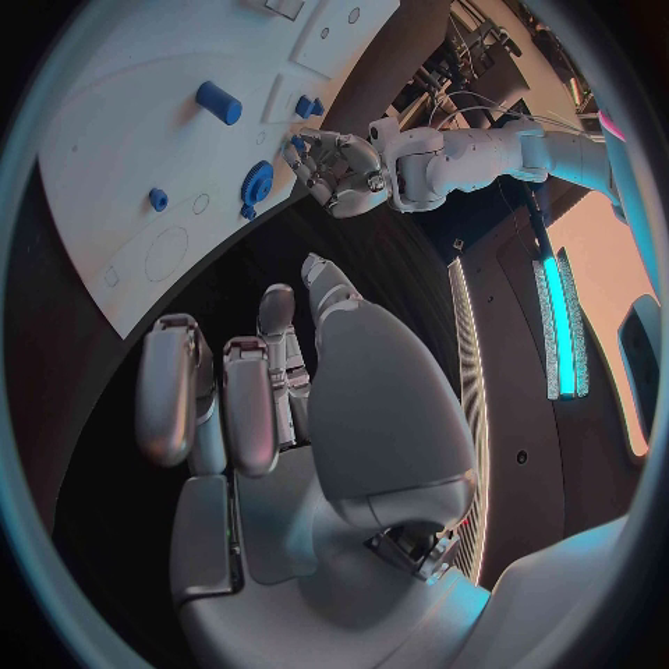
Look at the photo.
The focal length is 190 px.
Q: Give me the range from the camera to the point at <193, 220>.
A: 17.9 centimeters
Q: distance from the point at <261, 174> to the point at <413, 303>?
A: 147.5 centimeters
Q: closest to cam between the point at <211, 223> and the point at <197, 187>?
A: The point at <197, 187>
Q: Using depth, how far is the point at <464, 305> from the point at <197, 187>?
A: 296.2 centimeters
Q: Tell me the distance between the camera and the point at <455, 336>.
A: 207.3 centimeters
